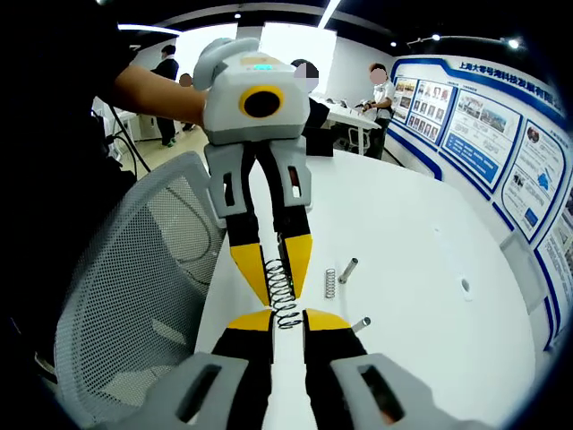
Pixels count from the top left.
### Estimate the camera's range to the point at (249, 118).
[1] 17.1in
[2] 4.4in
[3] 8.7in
[2]

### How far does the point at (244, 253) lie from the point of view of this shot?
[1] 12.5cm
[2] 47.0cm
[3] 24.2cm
[1]

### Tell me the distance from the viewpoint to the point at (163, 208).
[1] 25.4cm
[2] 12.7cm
[1]

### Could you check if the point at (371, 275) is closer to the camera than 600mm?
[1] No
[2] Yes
[2]

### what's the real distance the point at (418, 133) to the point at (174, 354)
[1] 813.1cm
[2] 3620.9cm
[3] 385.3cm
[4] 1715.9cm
[3]

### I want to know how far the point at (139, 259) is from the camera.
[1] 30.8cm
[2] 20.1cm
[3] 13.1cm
[2]

